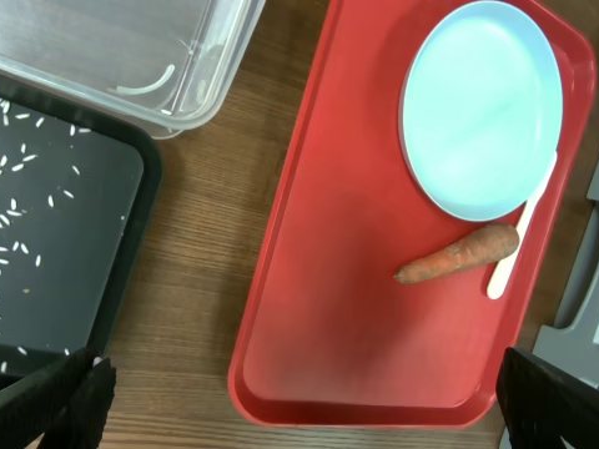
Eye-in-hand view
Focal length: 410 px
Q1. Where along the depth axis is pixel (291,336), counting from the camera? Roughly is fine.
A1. 0.33 meters

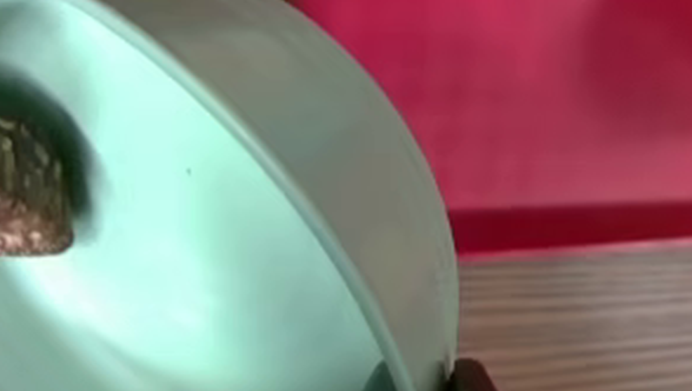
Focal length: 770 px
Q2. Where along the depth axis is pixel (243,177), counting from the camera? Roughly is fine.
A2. 0.13 meters

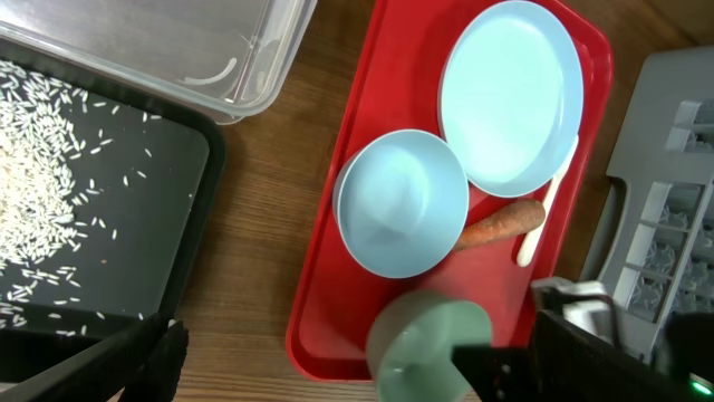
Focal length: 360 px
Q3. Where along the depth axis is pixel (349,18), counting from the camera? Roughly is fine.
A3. 0.29 meters

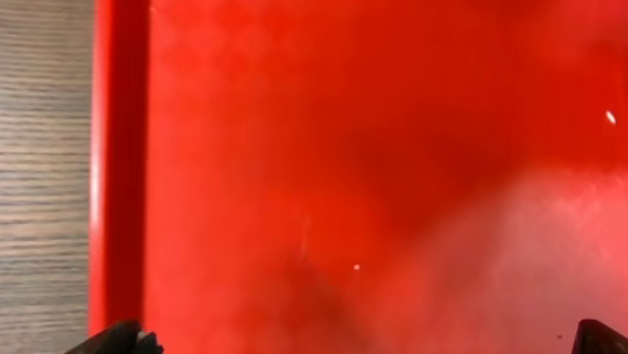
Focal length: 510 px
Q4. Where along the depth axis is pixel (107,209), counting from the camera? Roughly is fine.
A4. 0.17 meters

